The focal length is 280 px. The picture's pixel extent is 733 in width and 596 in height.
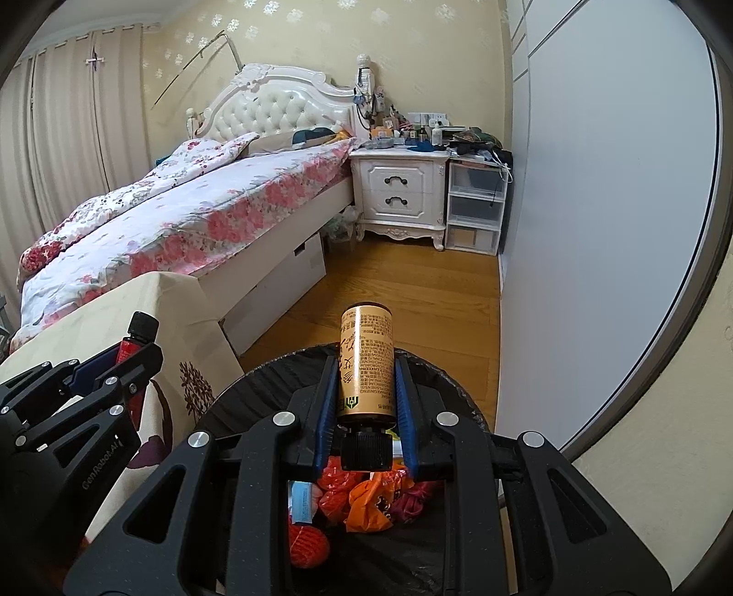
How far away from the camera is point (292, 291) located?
1.214 m

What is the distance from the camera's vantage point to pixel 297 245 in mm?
1170

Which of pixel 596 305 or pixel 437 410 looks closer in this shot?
pixel 437 410

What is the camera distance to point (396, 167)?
4.460 feet

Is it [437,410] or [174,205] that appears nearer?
[437,410]

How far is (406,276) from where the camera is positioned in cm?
138.0

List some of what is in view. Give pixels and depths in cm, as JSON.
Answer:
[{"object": "gold bottle", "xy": [365, 362], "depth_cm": 10.6}]

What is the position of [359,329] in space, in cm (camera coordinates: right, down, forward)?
(-0.3, 1.4, 11.5)

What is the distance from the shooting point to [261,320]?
1.071 meters

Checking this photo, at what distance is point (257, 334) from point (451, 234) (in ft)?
3.735

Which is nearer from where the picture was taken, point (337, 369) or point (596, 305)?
point (337, 369)

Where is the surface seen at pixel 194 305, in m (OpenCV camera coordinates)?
(-0.276, 0.016, 0.390)

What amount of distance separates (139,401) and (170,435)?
7.6 centimetres

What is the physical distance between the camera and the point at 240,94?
168.0 cm

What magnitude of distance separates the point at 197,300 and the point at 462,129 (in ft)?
5.220

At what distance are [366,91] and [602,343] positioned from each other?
181.2 cm

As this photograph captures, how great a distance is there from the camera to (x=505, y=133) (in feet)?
4.532

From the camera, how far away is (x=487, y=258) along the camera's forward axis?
147.8cm
